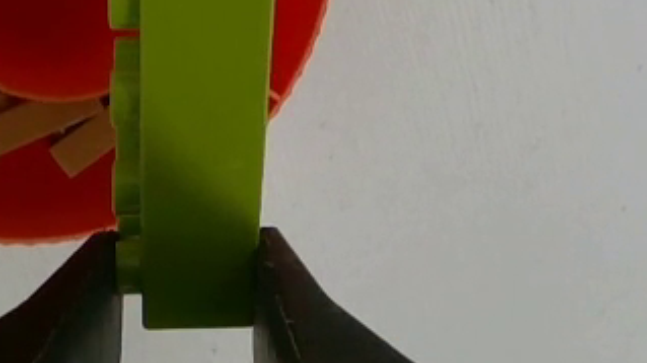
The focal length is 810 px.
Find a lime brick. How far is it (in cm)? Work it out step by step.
Location: (203, 108)
Endpoints: (140, 124), (266, 124)
Size in pixels = 266 - 140 = 126 px
True size ≈ 1.9 cm
Distance from the camera = focal length × true size / size in pixels = 810 × 1.9 / 126 = 12.2 cm
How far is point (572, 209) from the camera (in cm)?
40.6
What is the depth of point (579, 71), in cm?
37.7
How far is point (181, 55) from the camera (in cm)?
11.7
